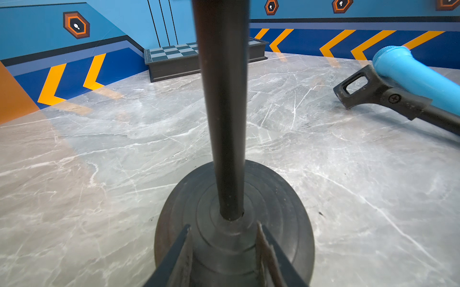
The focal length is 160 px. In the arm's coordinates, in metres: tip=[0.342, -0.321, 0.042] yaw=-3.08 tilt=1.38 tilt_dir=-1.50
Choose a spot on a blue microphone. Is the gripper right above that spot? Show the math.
Blue microphone: at (410, 74)
Spot straight below the gripper: (225, 231)
Error right in the picture: about 0.294 m
Error up in the picture: about 0.213 m
Picture right, in the arm's axes = (cos(yaw), sin(yaw)) = (cos(-3.08), sin(-3.08)) = (-0.998, -0.062)
Picture up, in the arm's axes = (-sin(yaw), cos(yaw)) = (0.062, -0.998)
Move = error right * picture right + error up * picture up = 0.294 * (-0.998, -0.062) + 0.213 * (0.062, -0.998) = (-0.280, -0.231) m
New position = tip + move = (0.342, -0.321) + (-0.280, -0.231) = (0.062, -0.552) m
Length of the move = sqrt((-0.280)^2 + (-0.231)^2) = 0.363 m
Lined up (within 0.02 m)? 0.363 >= 0.02, so no
